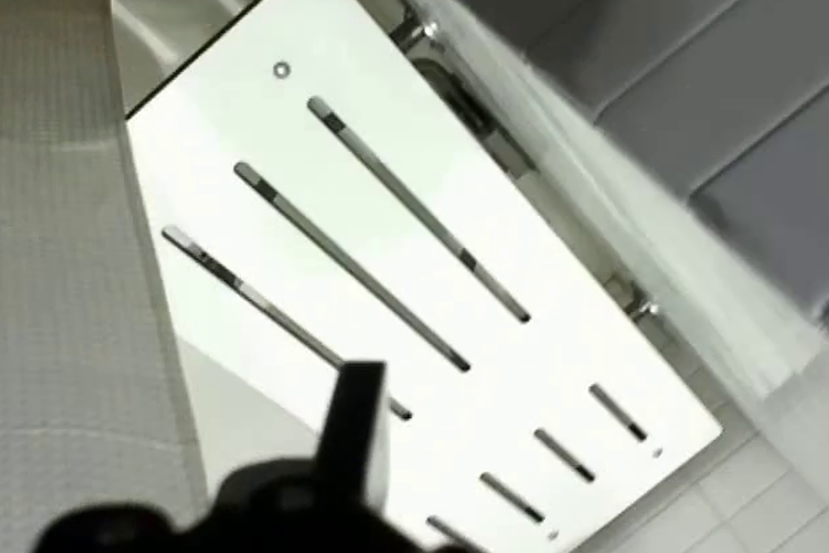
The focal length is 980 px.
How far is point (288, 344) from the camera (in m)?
1.01
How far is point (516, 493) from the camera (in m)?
1.28
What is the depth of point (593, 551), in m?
1.41
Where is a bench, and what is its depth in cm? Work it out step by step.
Pixel: (423, 269)
Edge pixels: (274, 400), (519, 189)
Span in pixels = √((519 − 274)² + (400 − 189)²) = 323 px
Actual span ≈ 34.5 cm
Distance = focal length × actual span / span in pixels = 980 × 34.5 / 323 = 104.7 cm
